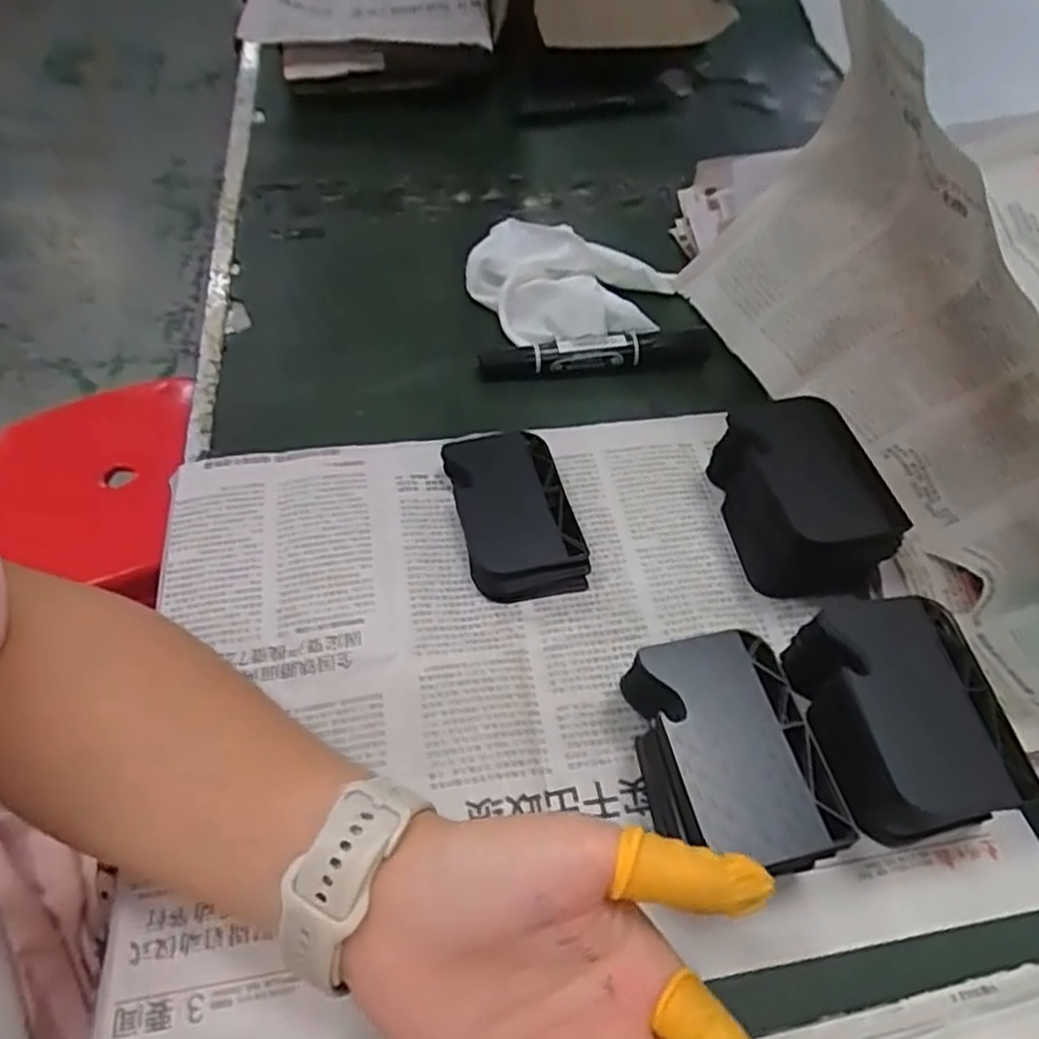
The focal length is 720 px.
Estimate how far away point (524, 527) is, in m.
0.36
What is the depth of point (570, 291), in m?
0.46
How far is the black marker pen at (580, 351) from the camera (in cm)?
44.0
